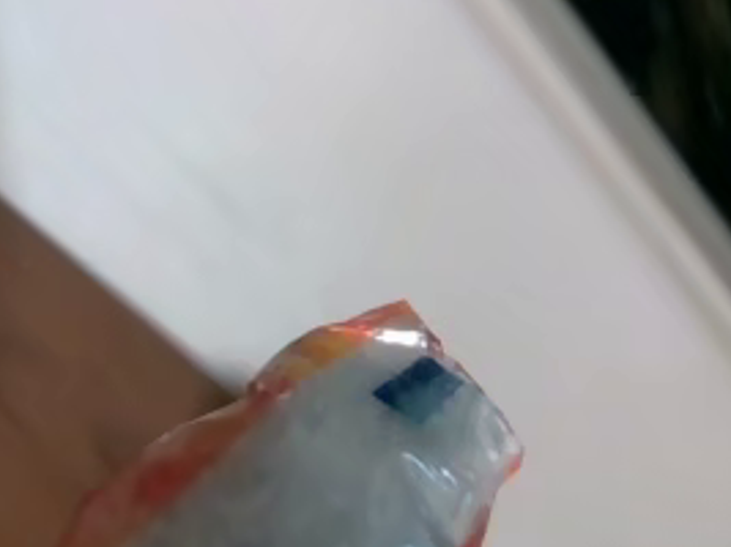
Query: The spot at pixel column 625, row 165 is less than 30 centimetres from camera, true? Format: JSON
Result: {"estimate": false}
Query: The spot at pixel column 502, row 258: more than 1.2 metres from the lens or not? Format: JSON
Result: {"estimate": false}
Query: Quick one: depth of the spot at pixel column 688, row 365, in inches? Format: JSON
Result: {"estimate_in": 22.7}
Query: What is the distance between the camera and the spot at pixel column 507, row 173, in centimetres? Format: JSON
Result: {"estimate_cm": 49.2}
